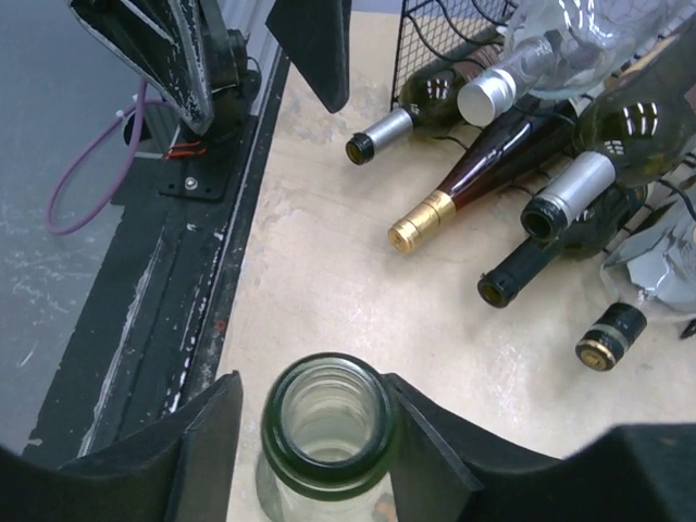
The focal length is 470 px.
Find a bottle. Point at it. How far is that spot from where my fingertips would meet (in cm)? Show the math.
Where the fingertips would meet: pixel (309, 383), depth ≈ 14.6 cm
Bottle: pixel (643, 124), depth ≈ 31.9 cm
Forward = object depth - fingertip depth = 31.9 - 14.6 = 17.3 cm
Right of the fingertips ≈ 22.5 cm
Down from the fingertips ≈ -13.3 cm
Total distance = sqrt(forward^2 + right^2 + down^2) = sqrt(17.3^2 + 22.5^2 + (-13.3)^2) = 31.3 cm
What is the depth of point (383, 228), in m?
0.481
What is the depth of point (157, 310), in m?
0.437
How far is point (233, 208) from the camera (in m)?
0.494
